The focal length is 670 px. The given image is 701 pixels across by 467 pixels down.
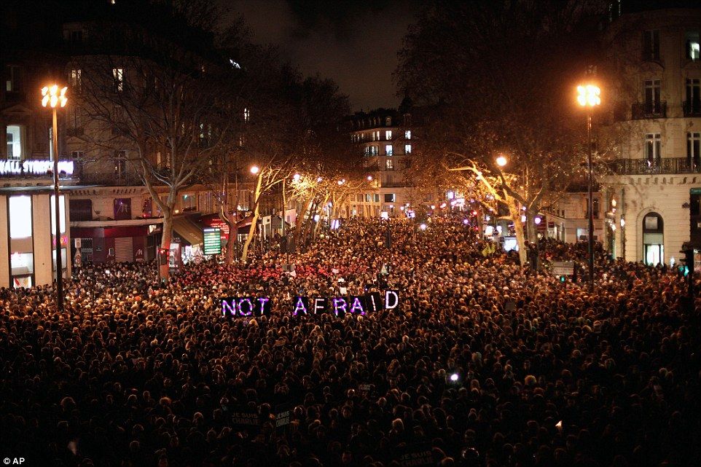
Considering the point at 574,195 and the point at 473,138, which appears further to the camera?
the point at 574,195

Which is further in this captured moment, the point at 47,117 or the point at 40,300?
the point at 47,117

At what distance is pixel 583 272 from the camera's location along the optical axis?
95.5ft

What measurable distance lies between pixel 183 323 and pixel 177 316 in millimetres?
1387

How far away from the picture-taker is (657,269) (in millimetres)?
28422

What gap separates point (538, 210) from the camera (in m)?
45.8

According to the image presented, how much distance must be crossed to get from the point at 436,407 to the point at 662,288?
14.4 metres

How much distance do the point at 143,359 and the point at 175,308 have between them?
7020 millimetres

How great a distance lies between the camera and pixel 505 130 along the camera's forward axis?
34.8m

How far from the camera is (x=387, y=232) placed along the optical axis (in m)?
45.8

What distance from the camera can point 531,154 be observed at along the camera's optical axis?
35562 millimetres

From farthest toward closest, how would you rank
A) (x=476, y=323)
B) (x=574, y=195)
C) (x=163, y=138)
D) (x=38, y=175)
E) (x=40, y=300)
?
(x=574, y=195) → (x=163, y=138) → (x=38, y=175) → (x=40, y=300) → (x=476, y=323)

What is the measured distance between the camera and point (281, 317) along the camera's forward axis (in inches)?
783

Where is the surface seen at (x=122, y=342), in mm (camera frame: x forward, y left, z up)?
(16250, 5503, -2616)

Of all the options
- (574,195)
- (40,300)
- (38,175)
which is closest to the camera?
(40,300)

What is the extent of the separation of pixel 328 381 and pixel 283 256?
28631mm

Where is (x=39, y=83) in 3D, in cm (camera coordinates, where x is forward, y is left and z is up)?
(3488, 1607, 776)

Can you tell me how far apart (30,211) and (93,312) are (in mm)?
16682

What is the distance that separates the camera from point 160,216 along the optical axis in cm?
4631

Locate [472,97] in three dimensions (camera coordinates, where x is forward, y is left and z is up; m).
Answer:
(35.97, -6.51, 7.23)

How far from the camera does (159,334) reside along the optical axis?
56.0 ft

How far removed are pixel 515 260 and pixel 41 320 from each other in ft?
96.4

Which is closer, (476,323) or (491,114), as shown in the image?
(476,323)
